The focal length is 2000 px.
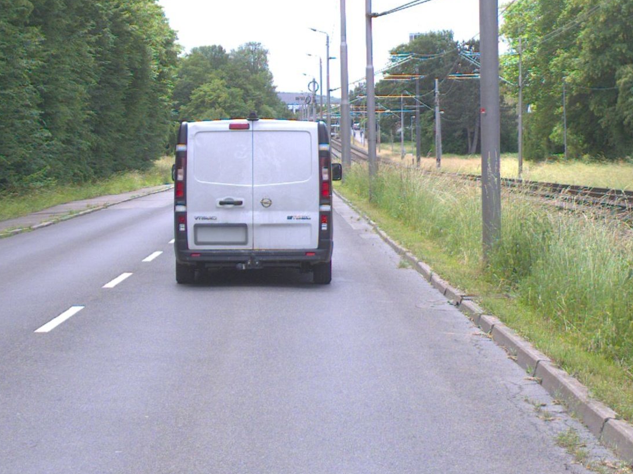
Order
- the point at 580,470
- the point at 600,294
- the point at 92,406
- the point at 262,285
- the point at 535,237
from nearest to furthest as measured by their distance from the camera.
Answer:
the point at 580,470, the point at 92,406, the point at 600,294, the point at 535,237, the point at 262,285

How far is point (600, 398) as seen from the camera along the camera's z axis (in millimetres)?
11715

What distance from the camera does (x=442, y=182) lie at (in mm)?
35777

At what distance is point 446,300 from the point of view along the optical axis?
20.5 metres

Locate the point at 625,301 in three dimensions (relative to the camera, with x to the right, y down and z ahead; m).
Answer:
(2.26, 0.47, 14.62)

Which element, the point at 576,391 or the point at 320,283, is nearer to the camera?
the point at 576,391

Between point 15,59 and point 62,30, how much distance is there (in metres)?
11.5

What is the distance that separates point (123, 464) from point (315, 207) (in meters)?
12.8

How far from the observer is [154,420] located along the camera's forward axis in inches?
436

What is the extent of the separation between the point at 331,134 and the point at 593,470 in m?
12.8

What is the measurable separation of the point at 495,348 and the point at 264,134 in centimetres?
734

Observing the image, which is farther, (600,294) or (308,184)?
(308,184)

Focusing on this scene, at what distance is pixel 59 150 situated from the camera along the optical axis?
234ft

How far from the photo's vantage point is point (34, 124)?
234 feet

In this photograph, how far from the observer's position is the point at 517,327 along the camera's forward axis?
16413 millimetres

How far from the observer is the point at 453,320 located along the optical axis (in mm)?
18060

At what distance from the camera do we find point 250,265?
2211 centimetres

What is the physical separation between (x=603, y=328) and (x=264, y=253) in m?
7.14

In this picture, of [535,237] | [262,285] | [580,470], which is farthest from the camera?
[262,285]

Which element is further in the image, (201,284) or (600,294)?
(201,284)

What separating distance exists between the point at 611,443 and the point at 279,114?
12459mm

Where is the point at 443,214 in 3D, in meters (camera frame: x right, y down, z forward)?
(2.19, -0.38, 34.36)

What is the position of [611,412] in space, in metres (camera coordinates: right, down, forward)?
(1.64, 0.97, 11.14)
